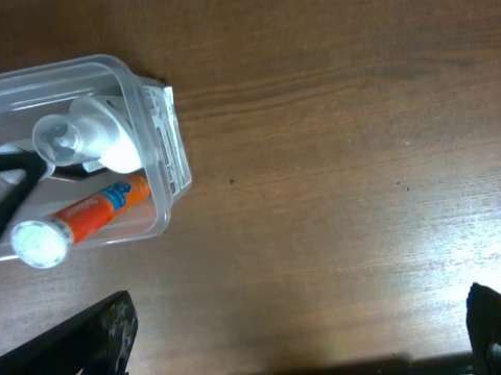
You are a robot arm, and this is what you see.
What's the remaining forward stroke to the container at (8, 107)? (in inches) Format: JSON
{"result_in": 10.4}
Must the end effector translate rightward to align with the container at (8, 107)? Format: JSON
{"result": false}
